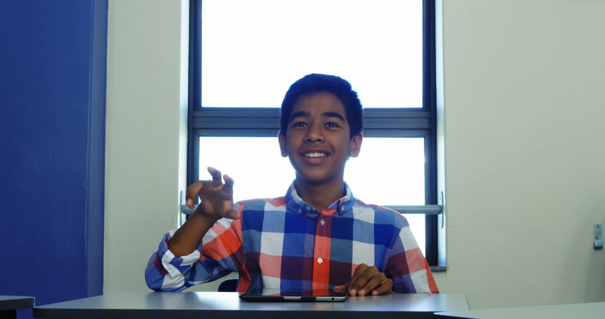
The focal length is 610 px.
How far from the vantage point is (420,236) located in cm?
269

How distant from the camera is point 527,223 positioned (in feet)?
7.95

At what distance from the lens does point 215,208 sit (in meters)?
1.22

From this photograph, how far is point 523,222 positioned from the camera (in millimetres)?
2424

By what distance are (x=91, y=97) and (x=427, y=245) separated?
153cm

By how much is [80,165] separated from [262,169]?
2.58ft

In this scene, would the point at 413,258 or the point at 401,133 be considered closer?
the point at 413,258

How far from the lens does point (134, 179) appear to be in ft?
8.11

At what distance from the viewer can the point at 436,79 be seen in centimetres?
269

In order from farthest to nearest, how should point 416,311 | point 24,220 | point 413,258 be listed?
point 24,220
point 413,258
point 416,311

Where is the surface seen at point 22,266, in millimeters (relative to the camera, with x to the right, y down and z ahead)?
(-1048, 399, 2276)

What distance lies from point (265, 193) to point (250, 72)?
56cm

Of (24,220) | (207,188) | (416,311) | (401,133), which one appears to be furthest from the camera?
(401,133)

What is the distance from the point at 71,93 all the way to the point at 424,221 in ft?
5.13

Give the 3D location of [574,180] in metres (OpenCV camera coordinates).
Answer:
(1.09, 0.09, 2.43)

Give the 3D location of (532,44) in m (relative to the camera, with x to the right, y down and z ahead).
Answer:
(0.94, -0.47, 2.49)

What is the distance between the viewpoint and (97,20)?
2.43m

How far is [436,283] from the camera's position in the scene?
94.5 inches

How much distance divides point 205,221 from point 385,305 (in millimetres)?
491

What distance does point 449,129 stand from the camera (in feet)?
8.09

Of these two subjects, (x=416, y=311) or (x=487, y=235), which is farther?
(x=487, y=235)

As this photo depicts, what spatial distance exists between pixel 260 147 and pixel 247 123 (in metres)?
0.13

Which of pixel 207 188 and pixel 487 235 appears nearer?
pixel 207 188
